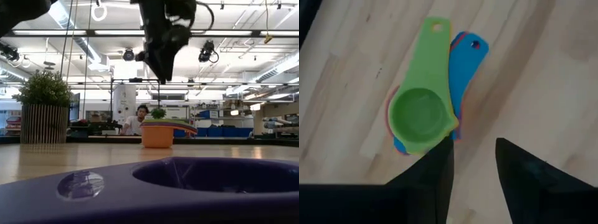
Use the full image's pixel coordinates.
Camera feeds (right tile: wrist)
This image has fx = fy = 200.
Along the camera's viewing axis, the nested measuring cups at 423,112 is 8.2 inches out.
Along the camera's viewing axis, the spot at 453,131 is 7.8 inches out.
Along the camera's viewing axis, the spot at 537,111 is 10.0 inches out.
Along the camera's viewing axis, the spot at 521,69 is 9.9 inches out.
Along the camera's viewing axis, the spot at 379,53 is 10.5 inches out.
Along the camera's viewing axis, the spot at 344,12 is 10.6 inches out.
